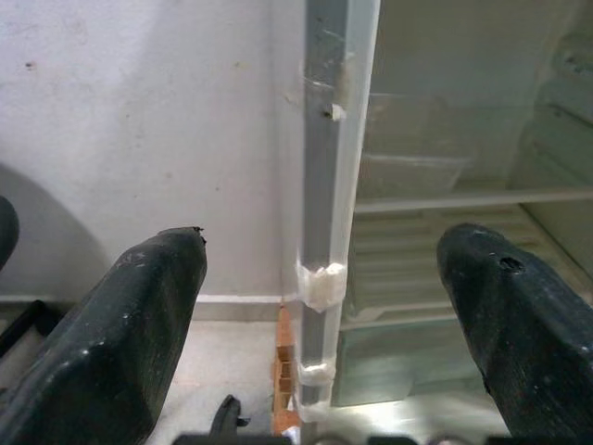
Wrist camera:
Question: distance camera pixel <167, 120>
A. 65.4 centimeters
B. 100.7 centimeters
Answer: A

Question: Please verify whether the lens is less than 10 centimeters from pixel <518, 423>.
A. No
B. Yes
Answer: B

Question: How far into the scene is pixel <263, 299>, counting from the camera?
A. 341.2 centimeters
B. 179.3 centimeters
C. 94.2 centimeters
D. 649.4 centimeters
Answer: C

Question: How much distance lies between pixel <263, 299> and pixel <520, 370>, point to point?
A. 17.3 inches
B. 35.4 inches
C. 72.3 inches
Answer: B

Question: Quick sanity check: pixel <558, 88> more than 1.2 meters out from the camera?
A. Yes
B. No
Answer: B

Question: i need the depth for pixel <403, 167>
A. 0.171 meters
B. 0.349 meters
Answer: B

